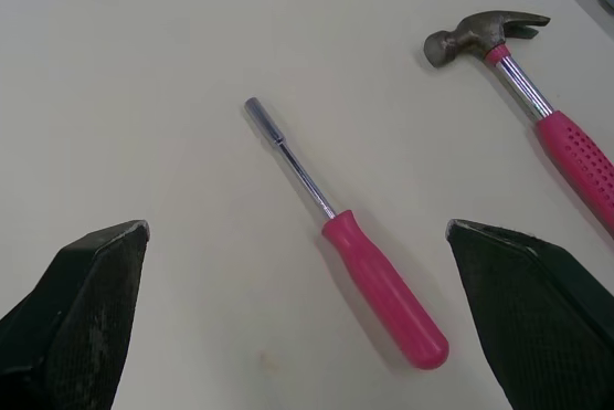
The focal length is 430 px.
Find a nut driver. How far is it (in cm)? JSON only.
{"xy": [349, 241], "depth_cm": 21.9}
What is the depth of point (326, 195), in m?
0.245
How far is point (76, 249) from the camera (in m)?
0.076
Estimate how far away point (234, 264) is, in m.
0.232
